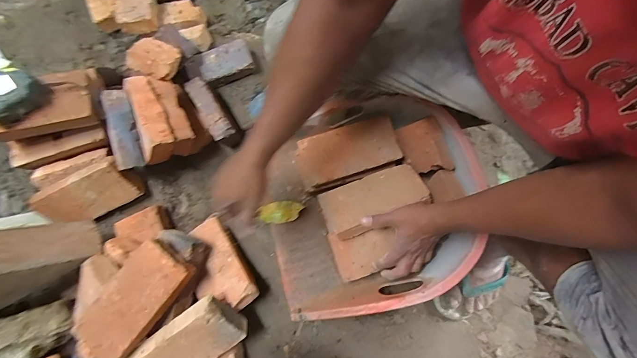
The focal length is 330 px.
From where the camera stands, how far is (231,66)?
0.769 metres

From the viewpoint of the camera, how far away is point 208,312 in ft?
1.838

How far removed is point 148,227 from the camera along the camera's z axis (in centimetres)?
71.0

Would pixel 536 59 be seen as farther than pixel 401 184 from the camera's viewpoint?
No

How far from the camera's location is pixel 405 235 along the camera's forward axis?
1.816 ft

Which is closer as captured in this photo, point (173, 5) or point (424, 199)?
point (424, 199)

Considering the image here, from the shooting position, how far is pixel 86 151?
2.348 ft

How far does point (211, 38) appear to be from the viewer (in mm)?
806

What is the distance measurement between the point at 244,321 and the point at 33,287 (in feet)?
1.385

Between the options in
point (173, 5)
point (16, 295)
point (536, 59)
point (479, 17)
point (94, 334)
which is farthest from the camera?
point (173, 5)

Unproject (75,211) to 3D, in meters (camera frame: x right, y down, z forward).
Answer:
(-0.521, 0.069, 0.724)

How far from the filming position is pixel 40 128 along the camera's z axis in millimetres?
624

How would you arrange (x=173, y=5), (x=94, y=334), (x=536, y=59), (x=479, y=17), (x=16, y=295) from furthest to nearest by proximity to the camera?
(x=173, y=5) > (x=16, y=295) > (x=94, y=334) > (x=479, y=17) > (x=536, y=59)

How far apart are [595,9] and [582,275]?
0.344m

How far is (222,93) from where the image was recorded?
2.628 feet

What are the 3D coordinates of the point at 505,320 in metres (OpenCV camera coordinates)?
(0.409, 0.309, 0.731)

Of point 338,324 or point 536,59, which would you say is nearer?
point 536,59

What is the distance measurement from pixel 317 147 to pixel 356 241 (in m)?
0.204

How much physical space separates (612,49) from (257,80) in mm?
686

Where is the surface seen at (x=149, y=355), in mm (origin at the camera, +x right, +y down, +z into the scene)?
(-283, 294, 566)

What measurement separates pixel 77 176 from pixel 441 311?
0.802m

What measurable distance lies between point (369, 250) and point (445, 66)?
36.5 cm

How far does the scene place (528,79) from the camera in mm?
312
